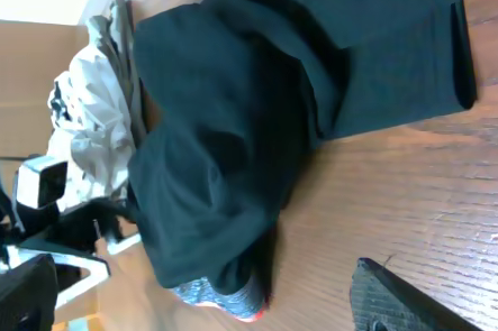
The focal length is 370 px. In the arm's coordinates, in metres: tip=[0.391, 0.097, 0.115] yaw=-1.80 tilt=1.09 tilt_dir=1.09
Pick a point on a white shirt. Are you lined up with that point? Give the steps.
White shirt: pixel (90, 99)
Where the gripper would land, going straight down: (465, 208)
Error right in the image ≈ -0.431 m
Error up in the image ≈ 0.024 m
Image right, in the arm's axes = (cos(yaw), sin(yaw)) = (cos(-1.80), sin(-1.80)) = (-0.227, -0.974)
Image up, in the arm's axes = (-sin(yaw), cos(yaw)) = (0.974, -0.227)
Move = error right * image right + error up * image up = -0.431 * (-0.227, -0.974) + 0.024 * (0.974, -0.227) = (0.121, 0.414) m
New position = tip + move = (0.391, 0.097) + (0.121, 0.414) = (0.512, 0.511) m
Length of the move = sqrt(0.121^2 + 0.414^2) = 0.431 m
Lined up (within 0.02 m)? 0.431 >= 0.02, so no
